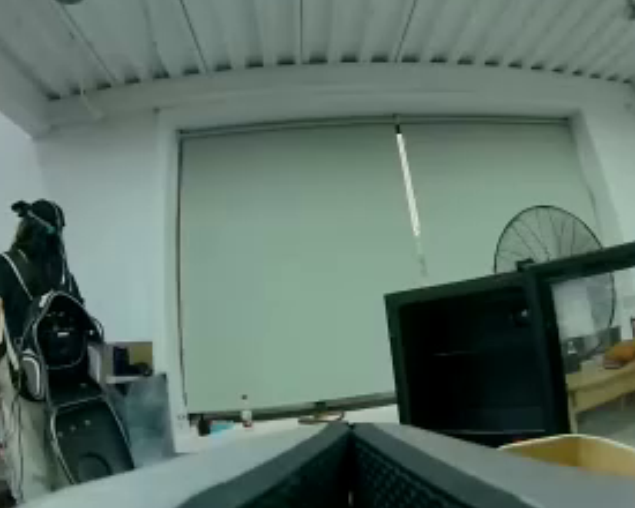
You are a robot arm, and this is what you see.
the fridge located at column 488, row 356 depth value = 0.80 m.
the surface at column 146, row 255 camera depth = 2.19 m.
camera range to the surface at column 153, row 259 = 2.18 m.
estimated 3D distance, the fridge located at column 488, row 356 to the surface at column 456, row 215 = 1.87 m.
